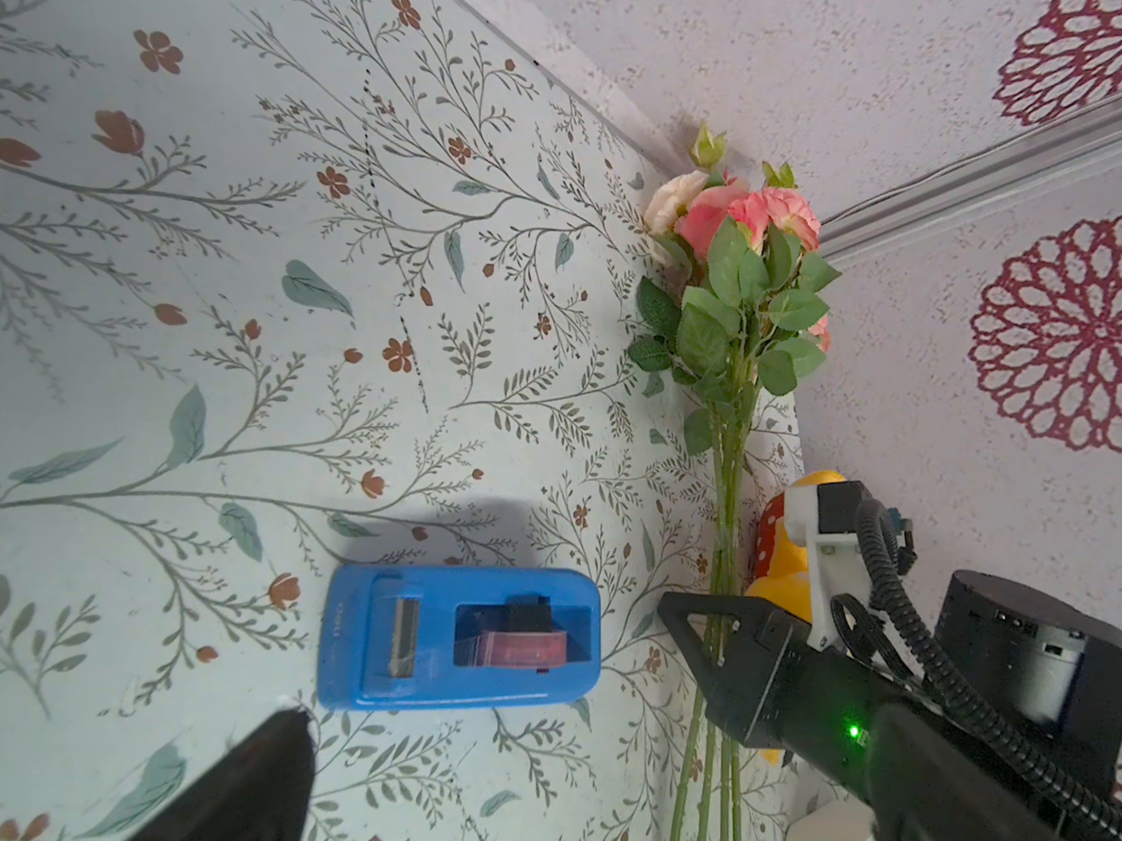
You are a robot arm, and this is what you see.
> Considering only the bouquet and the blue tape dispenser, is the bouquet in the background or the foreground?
the background
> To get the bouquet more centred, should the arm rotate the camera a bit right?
yes
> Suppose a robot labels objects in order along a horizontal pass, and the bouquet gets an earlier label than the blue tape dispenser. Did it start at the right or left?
right
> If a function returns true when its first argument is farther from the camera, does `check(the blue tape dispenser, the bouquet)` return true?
no
